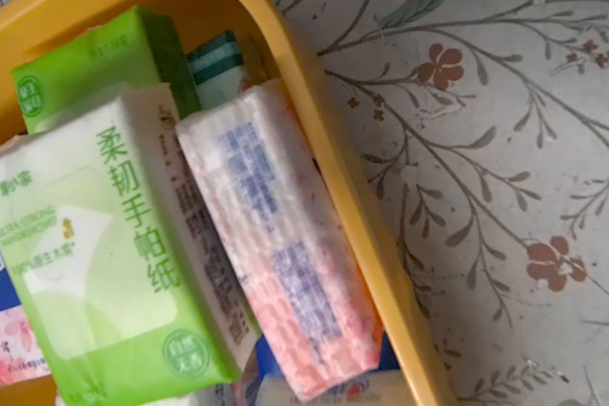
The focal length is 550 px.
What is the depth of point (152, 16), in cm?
17.8
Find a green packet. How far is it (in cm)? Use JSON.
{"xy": [97, 215], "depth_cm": 16.0}
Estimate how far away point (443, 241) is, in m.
0.209
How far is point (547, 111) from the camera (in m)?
0.194
